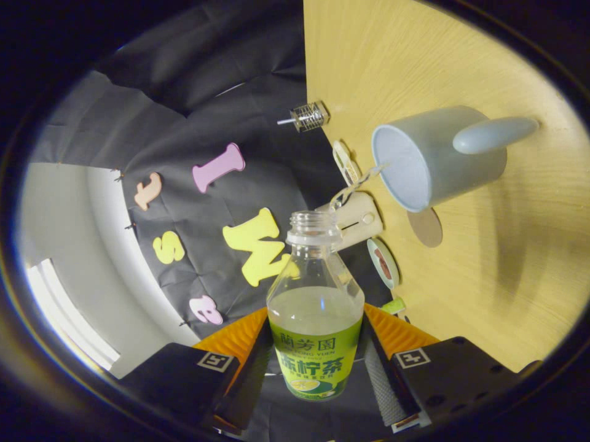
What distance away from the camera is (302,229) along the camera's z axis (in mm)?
110

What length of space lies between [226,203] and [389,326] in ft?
2.98

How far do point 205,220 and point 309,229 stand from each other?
942 mm

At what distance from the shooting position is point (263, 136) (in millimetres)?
805

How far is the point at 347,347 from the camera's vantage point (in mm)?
93

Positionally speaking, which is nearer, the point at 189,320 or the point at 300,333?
the point at 300,333

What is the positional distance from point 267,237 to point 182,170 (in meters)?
0.63

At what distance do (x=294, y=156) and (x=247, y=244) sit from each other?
50.7 centimetres

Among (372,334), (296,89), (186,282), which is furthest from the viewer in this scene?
(186,282)

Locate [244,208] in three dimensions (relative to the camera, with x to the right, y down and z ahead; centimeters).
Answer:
(-23.0, -6.6, 88.7)

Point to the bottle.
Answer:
(316,318)

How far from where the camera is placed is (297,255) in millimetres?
112

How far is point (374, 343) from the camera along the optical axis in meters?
0.08

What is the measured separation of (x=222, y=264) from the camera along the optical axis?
95.3 cm

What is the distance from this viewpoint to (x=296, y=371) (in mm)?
94

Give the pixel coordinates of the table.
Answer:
(507, 257)

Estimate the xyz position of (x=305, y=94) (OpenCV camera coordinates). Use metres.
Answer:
(0.029, -0.668, 0.731)

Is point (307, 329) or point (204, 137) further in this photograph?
point (204, 137)

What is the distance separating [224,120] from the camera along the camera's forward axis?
2.666ft
